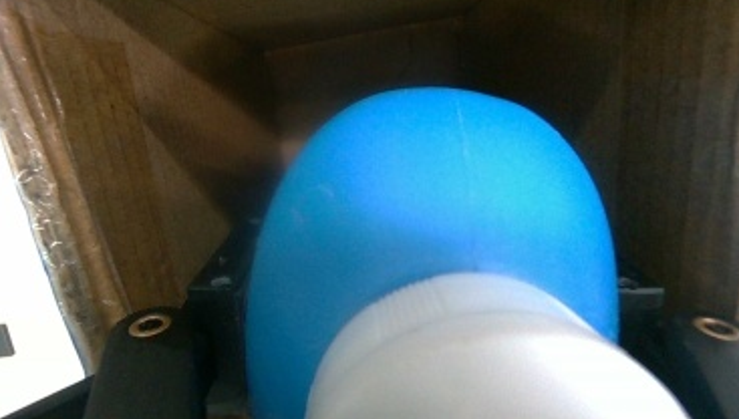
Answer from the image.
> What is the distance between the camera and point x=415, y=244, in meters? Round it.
Approximately 0.07 m.
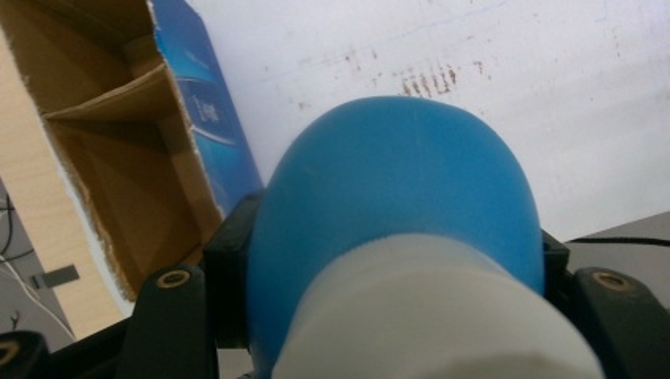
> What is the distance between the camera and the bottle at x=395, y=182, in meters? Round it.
Approximately 0.08 m.
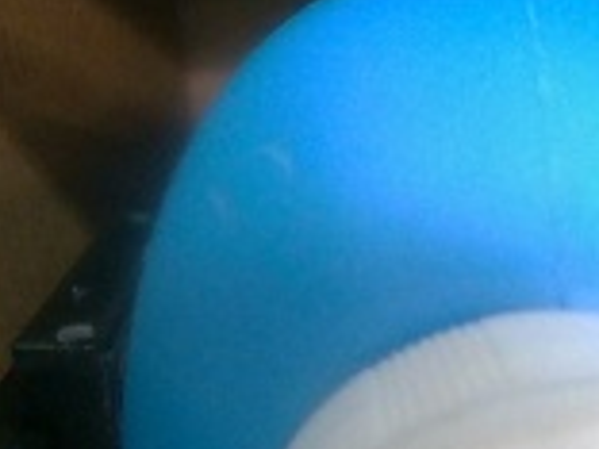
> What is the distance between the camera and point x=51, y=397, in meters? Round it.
Approximately 0.09 m.
